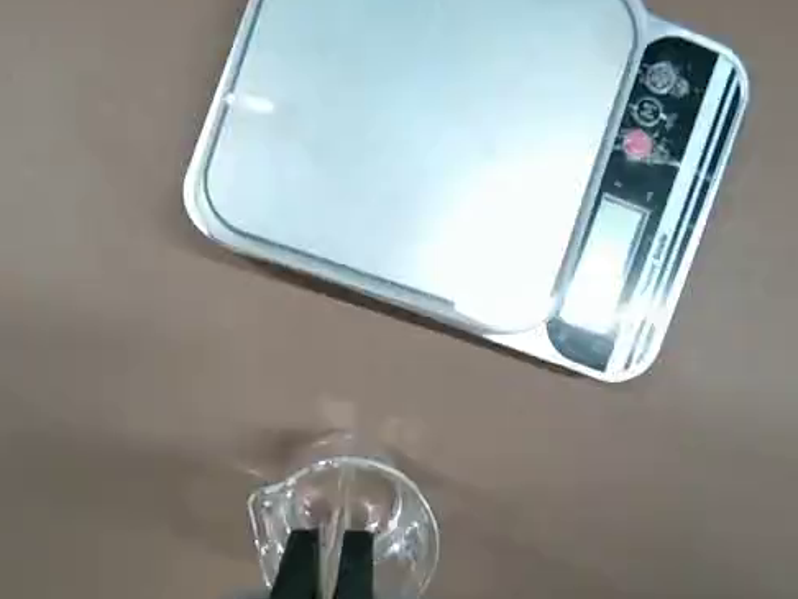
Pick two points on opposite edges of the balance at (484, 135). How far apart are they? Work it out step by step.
True span ≈ 20.0 cm
Opposite edges: (234, 45), (707, 215)
Apparent span = √((707 - 234)² + (215 - 45)²) = 503 px
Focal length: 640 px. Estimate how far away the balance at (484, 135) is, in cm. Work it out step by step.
Distance from the camera = focal length · true span / apparent span = 640 · 20.0 / 503 = 25.4 cm
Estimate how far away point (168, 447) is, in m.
0.273
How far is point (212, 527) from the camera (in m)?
0.276
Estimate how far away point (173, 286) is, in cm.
27.0
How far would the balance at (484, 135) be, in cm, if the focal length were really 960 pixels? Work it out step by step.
Distance from the camera = focal length · true span / apparent span = 960 · 20.0 / 503 = 38.2 cm
